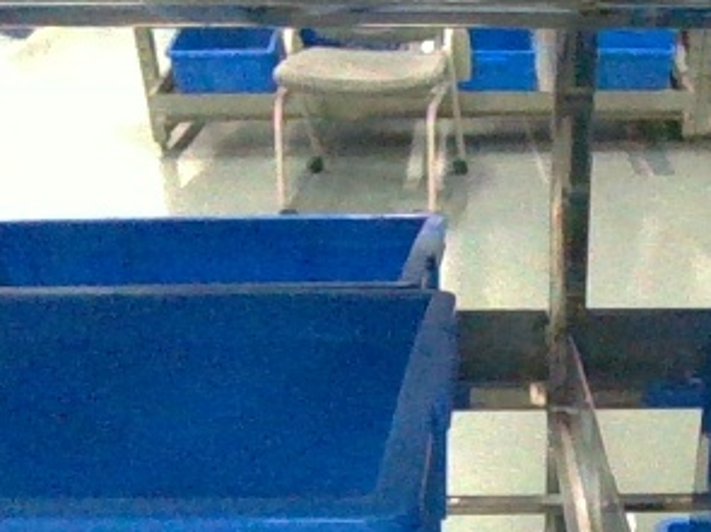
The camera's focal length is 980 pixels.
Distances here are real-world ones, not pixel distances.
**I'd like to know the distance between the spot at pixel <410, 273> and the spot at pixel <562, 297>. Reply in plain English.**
The vector from the spot at pixel <410, 273> to the spot at pixel <562, 297> has a length of 29.9 cm.

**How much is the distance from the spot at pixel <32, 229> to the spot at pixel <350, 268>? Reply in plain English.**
Measured point to point, the spot at pixel <32, 229> and the spot at pixel <350, 268> are 32.0 cm apart.

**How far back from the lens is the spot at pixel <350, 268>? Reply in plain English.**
The estimated depth of the spot at pixel <350, 268> from the camera is 101.2 cm.

